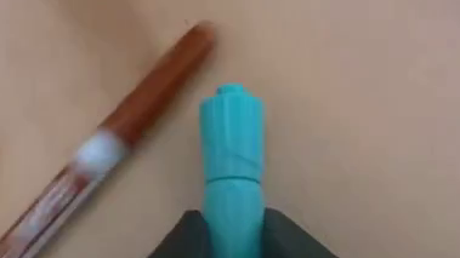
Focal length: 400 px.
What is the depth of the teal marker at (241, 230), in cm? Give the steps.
Real size ≈ 1.3 cm
Edges: (207, 231), (261, 230)
Size in pixels = √((261 − 207)² + (231 − 230)²) = 54 px
Distance = focal length × real size / size in pixels = 400 × 1.3 / 54 = 9.6 cm
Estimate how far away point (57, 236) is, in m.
0.104
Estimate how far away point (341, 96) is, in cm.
11.1
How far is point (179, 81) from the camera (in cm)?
10.9
